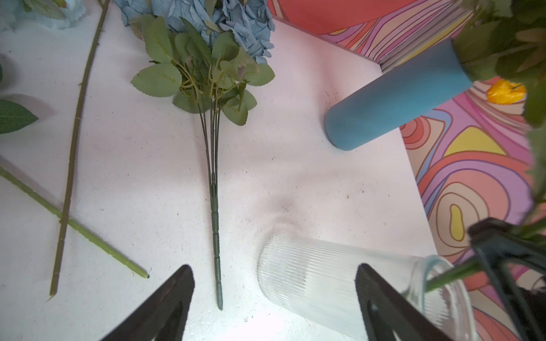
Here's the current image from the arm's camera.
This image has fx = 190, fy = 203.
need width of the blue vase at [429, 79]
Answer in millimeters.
That'd be about 83 mm.
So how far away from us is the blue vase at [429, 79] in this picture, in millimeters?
Around 263 mm.
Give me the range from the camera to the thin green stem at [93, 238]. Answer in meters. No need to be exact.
The camera is 0.18 m from the thin green stem at [93, 238].
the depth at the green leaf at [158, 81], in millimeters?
Around 224 mm.
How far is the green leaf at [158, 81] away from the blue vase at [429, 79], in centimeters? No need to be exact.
Just about 35 cm.
